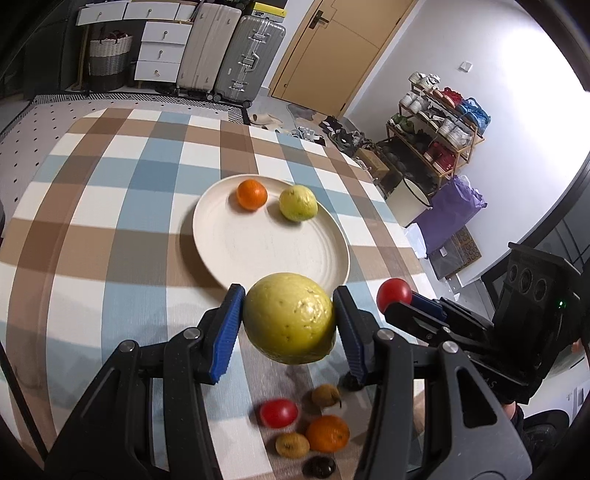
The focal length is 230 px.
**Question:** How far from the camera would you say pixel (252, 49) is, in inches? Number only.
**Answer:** 47.8

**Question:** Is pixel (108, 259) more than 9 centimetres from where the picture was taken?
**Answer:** yes

